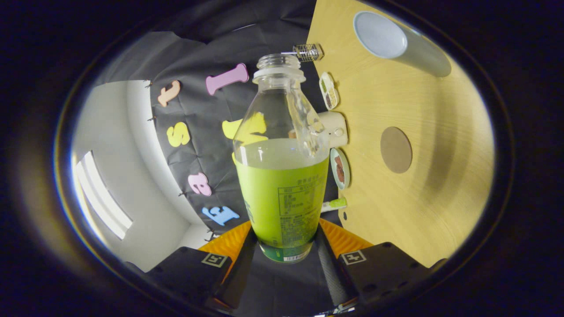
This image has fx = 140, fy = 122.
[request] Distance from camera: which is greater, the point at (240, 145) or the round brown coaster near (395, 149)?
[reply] round brown coaster near (395, 149)
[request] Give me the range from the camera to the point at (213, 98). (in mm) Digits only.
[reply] 724
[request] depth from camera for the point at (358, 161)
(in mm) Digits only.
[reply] 521
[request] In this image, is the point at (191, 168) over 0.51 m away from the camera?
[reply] yes
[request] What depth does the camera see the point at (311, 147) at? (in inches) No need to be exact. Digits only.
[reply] 3
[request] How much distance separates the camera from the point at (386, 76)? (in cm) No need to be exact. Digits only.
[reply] 17
